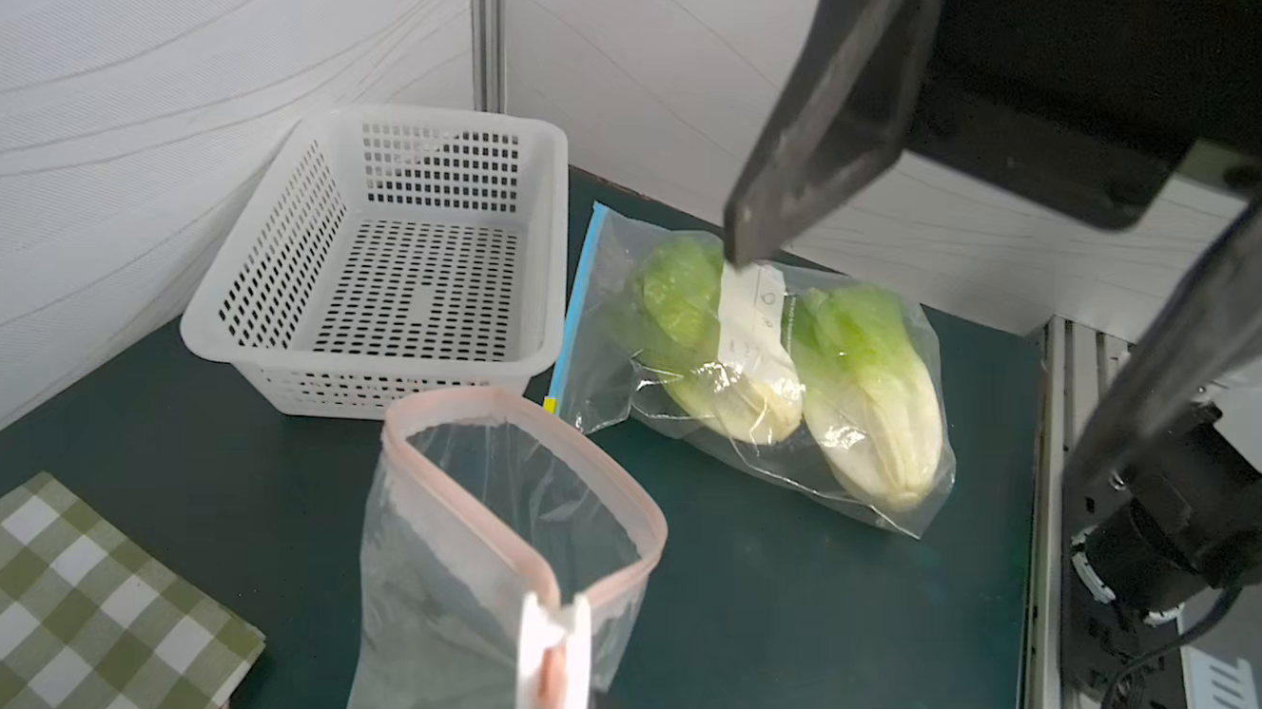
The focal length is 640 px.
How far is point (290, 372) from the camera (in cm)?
43.1
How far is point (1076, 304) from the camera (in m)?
0.67
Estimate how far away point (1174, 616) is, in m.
0.43
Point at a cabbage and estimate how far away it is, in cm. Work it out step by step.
Location: (870, 395)
Endpoints: (845, 286), (893, 509)
Apparent span = √((893 − 845)² + (509 − 286)²) = 228 px
Physical span ≈ 16.9 cm
Distance from the camera = focal length × physical span / apparent span = 640 × 16.9 / 228 = 47.4 cm
